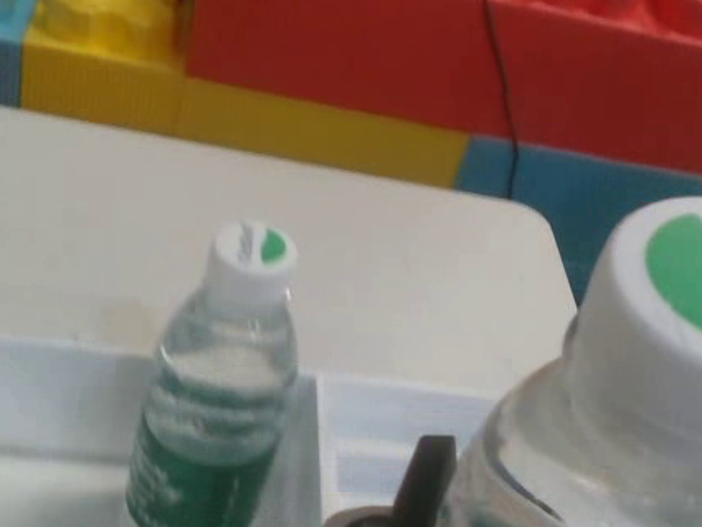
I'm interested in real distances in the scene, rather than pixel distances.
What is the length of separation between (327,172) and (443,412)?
1.003ft

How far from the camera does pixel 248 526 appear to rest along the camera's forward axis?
462 millimetres

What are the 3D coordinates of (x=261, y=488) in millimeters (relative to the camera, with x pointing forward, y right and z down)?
(442, -40, 100)

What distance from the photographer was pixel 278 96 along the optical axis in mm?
1032

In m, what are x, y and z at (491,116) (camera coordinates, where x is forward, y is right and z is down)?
(1.060, 0.148, -0.156)

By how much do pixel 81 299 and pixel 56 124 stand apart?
7.22 inches

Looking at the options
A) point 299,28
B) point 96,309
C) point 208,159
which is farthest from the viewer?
point 299,28

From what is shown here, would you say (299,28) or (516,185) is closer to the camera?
(299,28)

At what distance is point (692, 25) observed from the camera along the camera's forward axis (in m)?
1.033

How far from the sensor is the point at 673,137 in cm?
109.3

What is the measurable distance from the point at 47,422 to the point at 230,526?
11.1cm

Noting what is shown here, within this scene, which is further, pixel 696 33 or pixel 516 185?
pixel 516 185

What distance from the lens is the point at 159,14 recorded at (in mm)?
1023

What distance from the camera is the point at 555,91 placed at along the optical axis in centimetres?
104.7

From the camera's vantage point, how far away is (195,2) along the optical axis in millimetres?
970

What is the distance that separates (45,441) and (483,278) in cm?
33.7

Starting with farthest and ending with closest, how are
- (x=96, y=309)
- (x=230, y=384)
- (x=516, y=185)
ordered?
(x=516, y=185) > (x=96, y=309) > (x=230, y=384)

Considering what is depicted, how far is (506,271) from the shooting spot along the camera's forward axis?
728 millimetres

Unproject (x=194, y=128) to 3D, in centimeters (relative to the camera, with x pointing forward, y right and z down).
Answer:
(105.0, -16.2, -14.0)

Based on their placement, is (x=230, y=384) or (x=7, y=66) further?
(x=7, y=66)

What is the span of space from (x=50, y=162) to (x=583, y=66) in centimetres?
57.4

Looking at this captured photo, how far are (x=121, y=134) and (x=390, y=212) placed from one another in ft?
0.666

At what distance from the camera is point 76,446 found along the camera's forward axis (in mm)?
498
